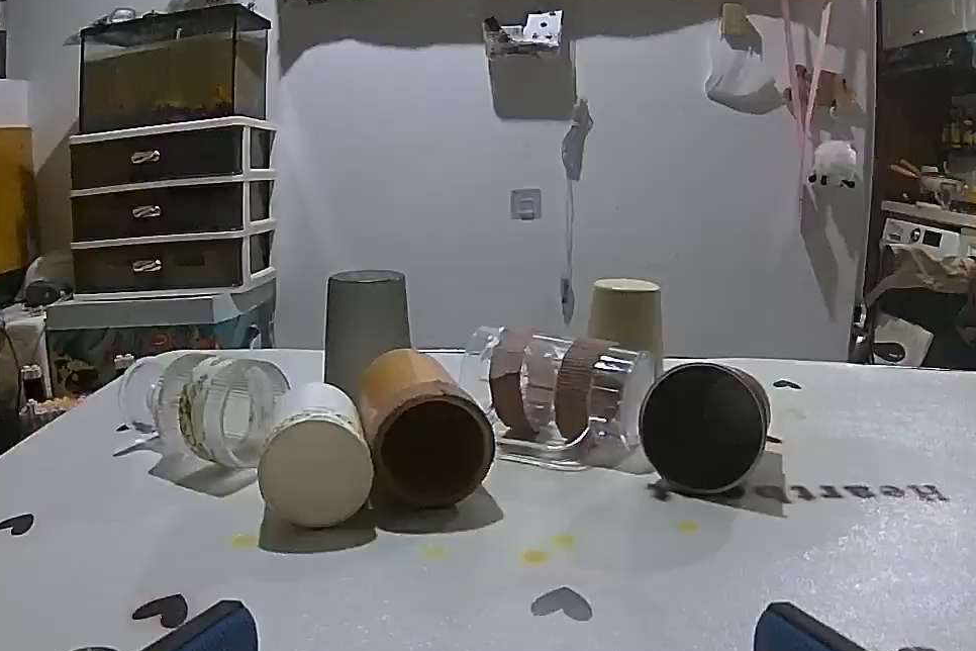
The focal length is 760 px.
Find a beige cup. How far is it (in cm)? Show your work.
Pixel: (627, 308)
Edge pixels: (588, 324), (662, 324)
Apparent size = 662 − 588 = 74 px
Physical size ≈ 5.9 cm
Depth = focal length × physical size ÷ apparent size = 760 × 5.9 ÷ 74 = 60.6 cm
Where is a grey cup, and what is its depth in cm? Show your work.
Pixel: (369, 321)
Edge pixels: (325, 335), (409, 335)
Apparent size = 409 − 325 = 84 px
Physical size ≈ 6.4 cm
Depth = focal length × physical size ÷ apparent size = 760 × 6.4 ÷ 84 = 57.9 cm
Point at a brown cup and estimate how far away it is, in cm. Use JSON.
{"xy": [431, 436], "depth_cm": 45.8}
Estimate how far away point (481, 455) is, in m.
0.443
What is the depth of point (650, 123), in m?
1.254
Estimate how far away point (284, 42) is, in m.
1.203
